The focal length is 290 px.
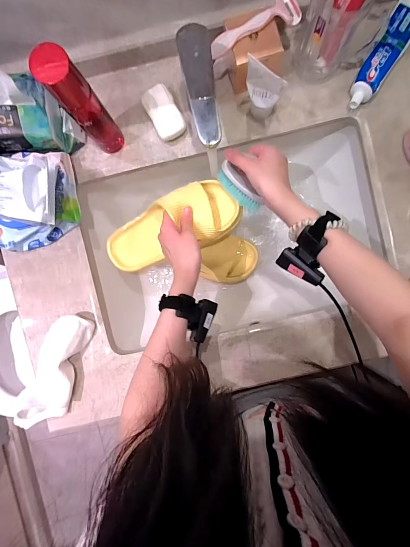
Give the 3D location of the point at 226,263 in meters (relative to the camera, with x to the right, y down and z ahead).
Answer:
(0.046, -0.020, 0.605)

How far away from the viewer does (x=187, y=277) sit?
1.456 feet

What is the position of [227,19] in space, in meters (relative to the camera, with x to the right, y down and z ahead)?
(0.035, -0.371, 0.450)

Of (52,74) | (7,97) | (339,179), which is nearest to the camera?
(52,74)

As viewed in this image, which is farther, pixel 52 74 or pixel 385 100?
pixel 385 100

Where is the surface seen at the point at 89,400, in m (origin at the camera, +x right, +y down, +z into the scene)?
(-0.204, 0.229, 0.515)

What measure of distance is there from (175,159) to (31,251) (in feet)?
0.97

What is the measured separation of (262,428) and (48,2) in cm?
61.5

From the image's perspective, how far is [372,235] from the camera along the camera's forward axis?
533mm

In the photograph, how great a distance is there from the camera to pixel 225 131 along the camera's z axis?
1.661ft

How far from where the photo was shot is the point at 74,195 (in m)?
0.50

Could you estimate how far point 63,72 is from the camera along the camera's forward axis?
1.168 feet

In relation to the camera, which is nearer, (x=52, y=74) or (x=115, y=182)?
(x=52, y=74)

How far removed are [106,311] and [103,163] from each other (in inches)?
10.39

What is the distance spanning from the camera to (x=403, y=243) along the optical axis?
483mm

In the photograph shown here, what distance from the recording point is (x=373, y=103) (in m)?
0.49

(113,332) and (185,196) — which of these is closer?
(185,196)

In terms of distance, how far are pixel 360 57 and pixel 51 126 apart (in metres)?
0.52

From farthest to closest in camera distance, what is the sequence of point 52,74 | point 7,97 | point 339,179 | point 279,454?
point 339,179
point 7,97
point 52,74
point 279,454

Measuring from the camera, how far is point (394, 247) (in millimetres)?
484

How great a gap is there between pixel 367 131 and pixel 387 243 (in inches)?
7.64

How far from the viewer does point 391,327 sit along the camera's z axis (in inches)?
11.44

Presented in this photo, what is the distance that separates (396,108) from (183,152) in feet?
1.22
